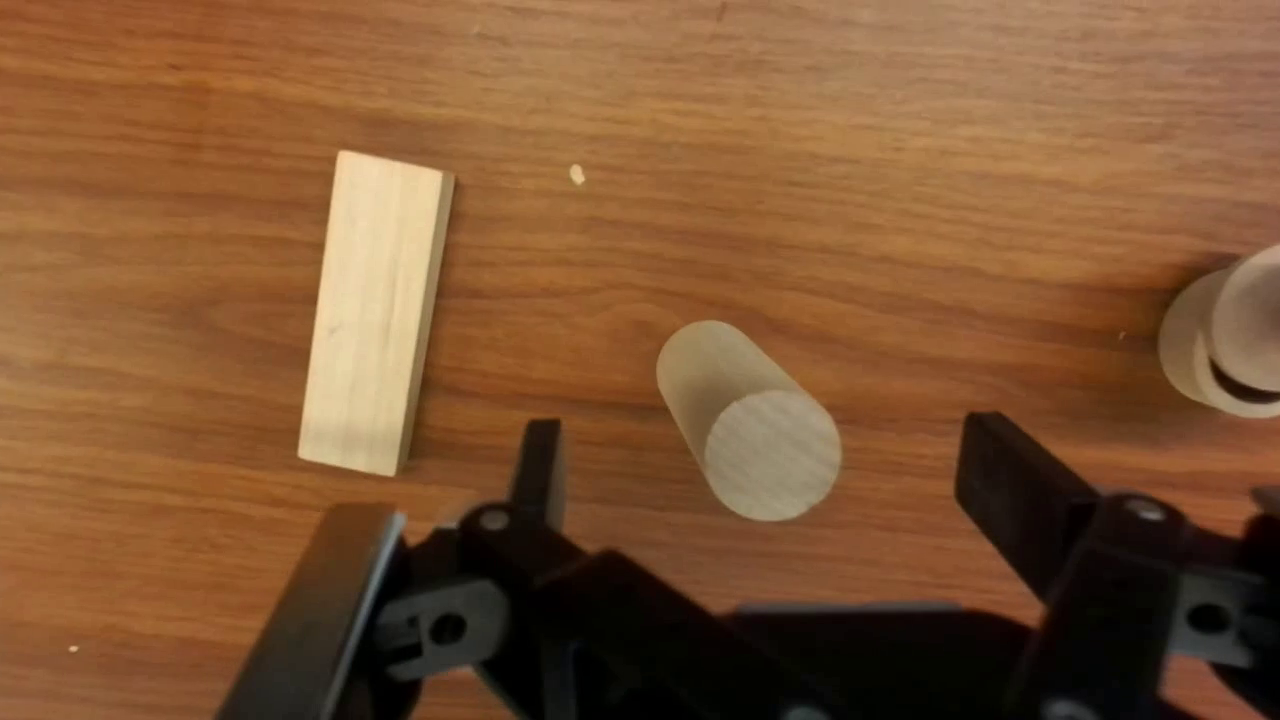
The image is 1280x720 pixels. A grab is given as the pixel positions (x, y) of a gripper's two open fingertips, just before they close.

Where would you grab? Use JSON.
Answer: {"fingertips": [[293, 296], [466, 333]]}

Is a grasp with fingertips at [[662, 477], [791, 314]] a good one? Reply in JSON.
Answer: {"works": true}

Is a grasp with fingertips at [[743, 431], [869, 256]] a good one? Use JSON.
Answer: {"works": false, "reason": "finger_hits_object"}

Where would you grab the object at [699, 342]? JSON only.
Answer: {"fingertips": [[661, 462], [829, 347]]}

